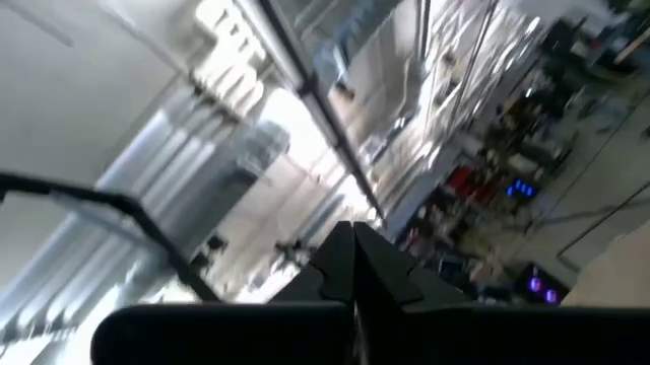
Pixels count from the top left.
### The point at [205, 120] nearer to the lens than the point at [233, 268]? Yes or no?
Yes.

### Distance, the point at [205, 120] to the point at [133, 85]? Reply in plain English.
The distance is about 0.5 metres.

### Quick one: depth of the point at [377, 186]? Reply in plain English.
4.6 metres, roughly.

